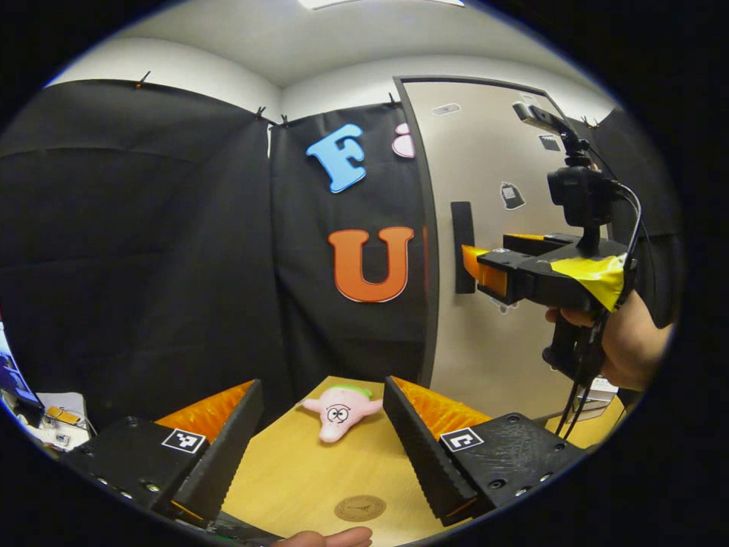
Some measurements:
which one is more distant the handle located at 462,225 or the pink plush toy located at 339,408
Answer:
pink plush toy
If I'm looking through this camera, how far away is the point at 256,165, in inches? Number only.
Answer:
34.6
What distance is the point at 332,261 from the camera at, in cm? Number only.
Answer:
94.8
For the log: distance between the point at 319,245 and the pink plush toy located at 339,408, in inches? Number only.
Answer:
26.8
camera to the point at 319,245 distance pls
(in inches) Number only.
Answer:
37.6
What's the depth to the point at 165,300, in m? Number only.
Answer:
0.581
